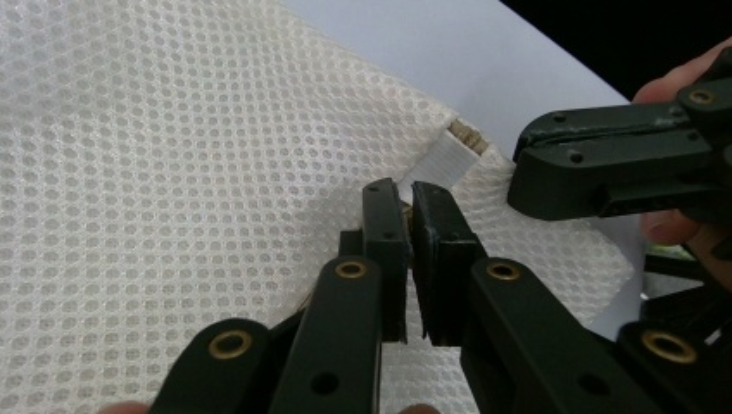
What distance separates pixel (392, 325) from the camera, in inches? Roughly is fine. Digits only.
3
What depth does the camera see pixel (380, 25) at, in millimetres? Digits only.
184
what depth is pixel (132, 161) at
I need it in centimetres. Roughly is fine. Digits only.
11
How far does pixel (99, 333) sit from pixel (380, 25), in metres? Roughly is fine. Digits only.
0.17
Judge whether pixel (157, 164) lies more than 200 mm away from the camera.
no
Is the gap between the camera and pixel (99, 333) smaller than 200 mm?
yes
